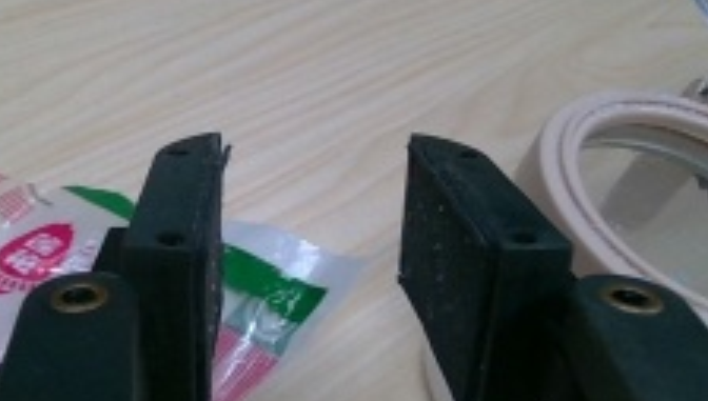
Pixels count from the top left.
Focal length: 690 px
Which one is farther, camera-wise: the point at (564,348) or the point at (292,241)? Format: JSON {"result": "point at (292,241)"}
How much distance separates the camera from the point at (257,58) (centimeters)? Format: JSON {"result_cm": 31.7}
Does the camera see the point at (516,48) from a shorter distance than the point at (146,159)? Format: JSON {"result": false}
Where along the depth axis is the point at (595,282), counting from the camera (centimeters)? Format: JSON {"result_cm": 8.0}
